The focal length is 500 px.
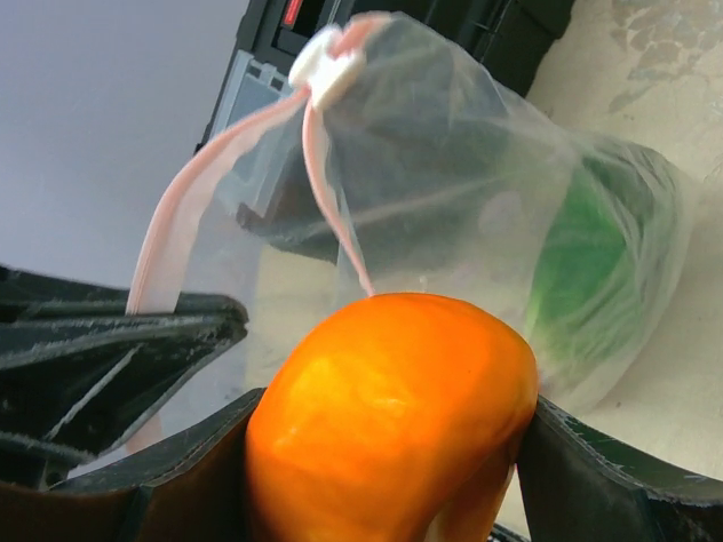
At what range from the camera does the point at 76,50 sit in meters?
0.64

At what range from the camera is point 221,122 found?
1.491 ft

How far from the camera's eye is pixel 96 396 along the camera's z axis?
0.19m

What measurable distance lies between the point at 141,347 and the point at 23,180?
0.56m

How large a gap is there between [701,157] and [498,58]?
0.543 ft

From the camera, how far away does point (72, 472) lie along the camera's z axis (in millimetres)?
194

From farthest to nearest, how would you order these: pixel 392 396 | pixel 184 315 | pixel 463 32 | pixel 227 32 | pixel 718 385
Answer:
pixel 227 32 → pixel 463 32 → pixel 718 385 → pixel 184 315 → pixel 392 396

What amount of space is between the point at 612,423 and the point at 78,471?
34.7 cm

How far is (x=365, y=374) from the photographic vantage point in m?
0.10

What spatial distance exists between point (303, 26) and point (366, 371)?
1.137ft

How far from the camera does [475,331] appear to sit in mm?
106

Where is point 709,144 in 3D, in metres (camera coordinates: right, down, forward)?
(0.248, -0.090, 0.332)

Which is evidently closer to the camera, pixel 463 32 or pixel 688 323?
pixel 688 323

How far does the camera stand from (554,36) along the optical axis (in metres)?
0.43

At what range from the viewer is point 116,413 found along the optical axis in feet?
0.63

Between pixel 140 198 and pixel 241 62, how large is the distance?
0.34 m

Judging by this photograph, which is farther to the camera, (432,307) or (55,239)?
(55,239)

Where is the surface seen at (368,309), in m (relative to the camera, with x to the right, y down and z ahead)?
(0.002, 0.009, 0.112)

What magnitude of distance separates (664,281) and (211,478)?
0.34 metres

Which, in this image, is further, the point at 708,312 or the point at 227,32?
the point at 227,32

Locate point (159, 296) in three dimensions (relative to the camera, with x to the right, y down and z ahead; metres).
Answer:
(-0.069, 0.009, 0.176)

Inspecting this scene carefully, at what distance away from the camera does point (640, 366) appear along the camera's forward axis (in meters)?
0.35

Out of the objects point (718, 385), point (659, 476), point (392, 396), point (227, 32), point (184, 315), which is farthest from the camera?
point (227, 32)
